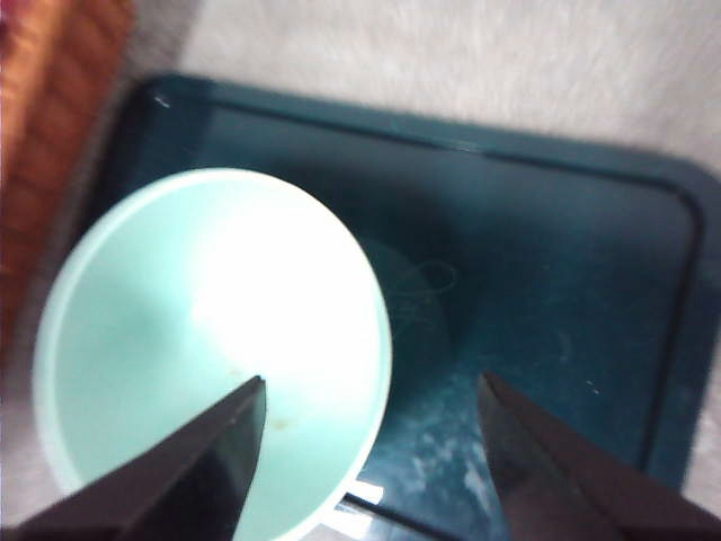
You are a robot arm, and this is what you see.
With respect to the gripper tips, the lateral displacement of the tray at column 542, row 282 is 6.3 cm to the right.
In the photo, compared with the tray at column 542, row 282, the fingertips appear lower.
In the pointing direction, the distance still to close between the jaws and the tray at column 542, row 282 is 7.0 cm.
